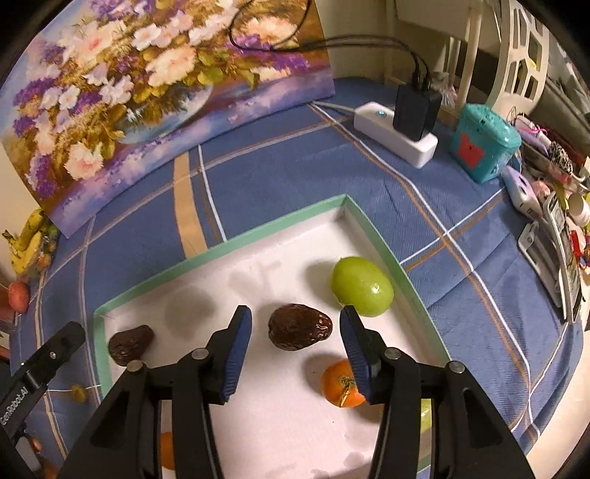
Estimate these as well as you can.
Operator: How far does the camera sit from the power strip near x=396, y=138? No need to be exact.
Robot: The power strip near x=396, y=138 sits 23 centimetres from the camera.
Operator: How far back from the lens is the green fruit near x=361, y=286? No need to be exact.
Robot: The distance between the camera and the green fruit near x=361, y=286 comes out to 15 centimetres.
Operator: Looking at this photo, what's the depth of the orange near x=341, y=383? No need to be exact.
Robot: The estimated depth of the orange near x=341, y=383 from the camera is 12 centimetres.
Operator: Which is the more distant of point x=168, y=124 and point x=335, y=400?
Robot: Measured from the camera, the farther of point x=168, y=124 and point x=335, y=400 is point x=168, y=124.
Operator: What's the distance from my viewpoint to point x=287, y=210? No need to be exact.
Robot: The camera is separated from point x=287, y=210 by 22 centimetres.
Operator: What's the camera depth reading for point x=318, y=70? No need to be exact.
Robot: Relative to the camera, point x=318, y=70 sits at a depth of 28 centimetres.
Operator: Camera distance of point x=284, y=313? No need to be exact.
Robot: The range from the camera to point x=284, y=313 is 15 centimetres.
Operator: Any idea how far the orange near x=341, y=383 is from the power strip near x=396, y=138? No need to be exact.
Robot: The vector from the orange near x=341, y=383 to the power strip near x=396, y=138 has a length of 27 centimetres.
